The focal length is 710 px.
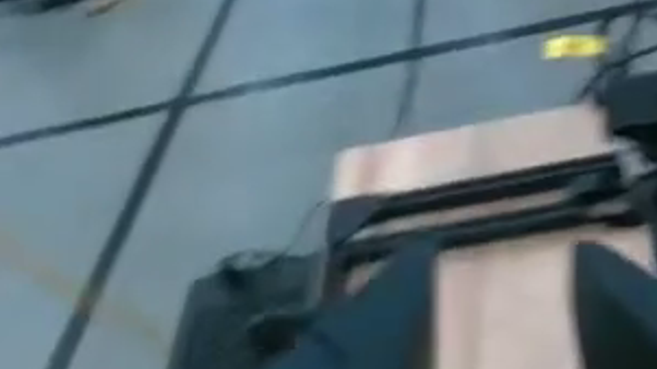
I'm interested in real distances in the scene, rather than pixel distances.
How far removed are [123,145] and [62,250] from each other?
514 mm

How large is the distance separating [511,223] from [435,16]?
2.182 metres

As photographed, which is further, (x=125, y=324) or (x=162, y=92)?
(x=162, y=92)

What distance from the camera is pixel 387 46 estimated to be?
264.5 centimetres

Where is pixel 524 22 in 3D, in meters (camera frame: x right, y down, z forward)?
(0.714, -0.585, 2.464)

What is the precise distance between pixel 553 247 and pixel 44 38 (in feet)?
12.028

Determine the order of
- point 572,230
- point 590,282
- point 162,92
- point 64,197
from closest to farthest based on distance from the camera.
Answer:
1. point 590,282
2. point 572,230
3. point 64,197
4. point 162,92

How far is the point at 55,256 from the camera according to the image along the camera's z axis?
2414 millimetres

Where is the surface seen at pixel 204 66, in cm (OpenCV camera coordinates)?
(-49.7, -49.1, 303.0)

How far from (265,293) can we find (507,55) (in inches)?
61.79

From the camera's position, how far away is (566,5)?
245.7 cm

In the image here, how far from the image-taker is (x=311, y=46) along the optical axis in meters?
2.842

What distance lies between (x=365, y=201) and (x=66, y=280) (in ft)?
5.914

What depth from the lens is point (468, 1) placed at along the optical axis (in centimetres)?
269.7

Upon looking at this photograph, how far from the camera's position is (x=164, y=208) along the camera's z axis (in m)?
2.404

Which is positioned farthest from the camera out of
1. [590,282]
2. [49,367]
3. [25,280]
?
[25,280]

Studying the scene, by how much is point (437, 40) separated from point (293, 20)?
0.760 meters

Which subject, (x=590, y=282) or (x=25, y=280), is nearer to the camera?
(x=590, y=282)

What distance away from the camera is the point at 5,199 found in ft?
9.128

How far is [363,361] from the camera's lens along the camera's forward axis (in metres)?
0.069

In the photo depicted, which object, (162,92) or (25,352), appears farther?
(162,92)

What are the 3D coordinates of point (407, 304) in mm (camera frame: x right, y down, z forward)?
(9, 14, 83)

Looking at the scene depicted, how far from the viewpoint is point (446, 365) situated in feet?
1.889
